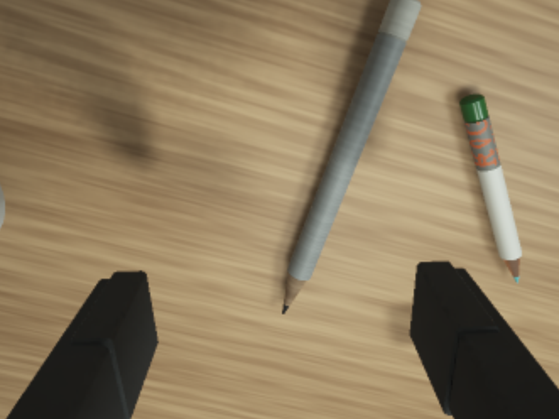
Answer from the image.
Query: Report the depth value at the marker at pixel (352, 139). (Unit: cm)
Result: Its depth is about 16.1 cm.
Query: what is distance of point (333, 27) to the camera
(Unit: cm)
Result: I'd say 15.4 cm.
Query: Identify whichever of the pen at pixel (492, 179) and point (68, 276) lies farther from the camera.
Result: Point (68, 276), it's more distant.
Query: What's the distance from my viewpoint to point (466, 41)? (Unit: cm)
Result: Depth: 15.7 cm.
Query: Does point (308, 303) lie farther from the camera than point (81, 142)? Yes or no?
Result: yes
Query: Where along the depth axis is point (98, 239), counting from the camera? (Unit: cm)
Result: Looks like 19.1 cm.
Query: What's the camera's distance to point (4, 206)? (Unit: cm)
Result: Approximately 18.3 cm.
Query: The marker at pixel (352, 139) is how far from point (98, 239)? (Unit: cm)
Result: Around 12.6 cm, point to point.
